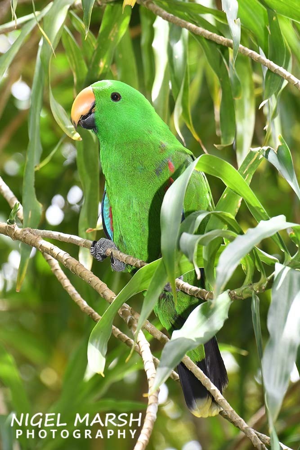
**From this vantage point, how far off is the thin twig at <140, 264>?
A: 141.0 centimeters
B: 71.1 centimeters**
B

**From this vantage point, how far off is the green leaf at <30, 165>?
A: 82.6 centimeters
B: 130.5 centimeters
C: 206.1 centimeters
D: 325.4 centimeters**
A

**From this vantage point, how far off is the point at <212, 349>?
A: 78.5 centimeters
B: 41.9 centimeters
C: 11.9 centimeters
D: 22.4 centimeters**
A

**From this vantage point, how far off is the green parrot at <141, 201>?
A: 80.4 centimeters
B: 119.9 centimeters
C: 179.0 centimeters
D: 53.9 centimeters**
A

